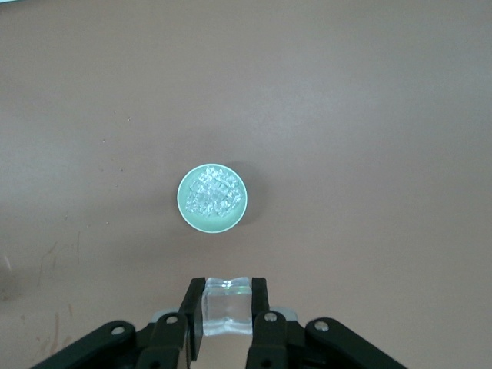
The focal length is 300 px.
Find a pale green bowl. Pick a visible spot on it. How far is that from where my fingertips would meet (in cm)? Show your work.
Where the fingertips would meet: at (228, 294), depth ≈ 16.4 cm
Pale green bowl: at (182, 201), depth ≈ 58.3 cm
Ahead = object depth - fingertip depth = 58.3 - 16.4 = 41.9 cm
Right of the fingertips ≈ -11.7 cm
Down from the fingertips ≈ -2.8 cm
Straight-line distance = √(ahead² + right² + down²) = √(41.9² + (-11.7)² + (-2.8)²) = 43.6 cm
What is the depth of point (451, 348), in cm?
65.5
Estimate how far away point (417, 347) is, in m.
0.655
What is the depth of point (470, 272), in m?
0.633
